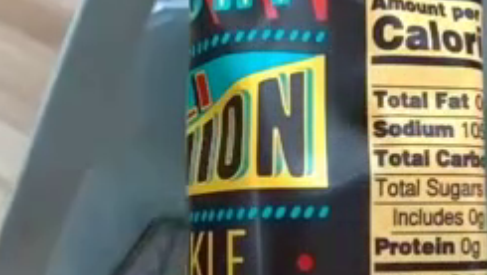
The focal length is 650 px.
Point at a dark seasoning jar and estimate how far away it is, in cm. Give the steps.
Location: (332, 192)
Endpoints: (190, 211), (485, 206)
Span in pixels = √((485 - 190)² + (211 - 206)²) = 295 px
Actual span ≈ 3.7 cm
Depth = focal length × actual span / span in pixels = 650 × 3.7 / 295 = 8.2 cm
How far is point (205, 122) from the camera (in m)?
0.083
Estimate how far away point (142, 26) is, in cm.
18.5
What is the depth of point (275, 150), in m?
0.077
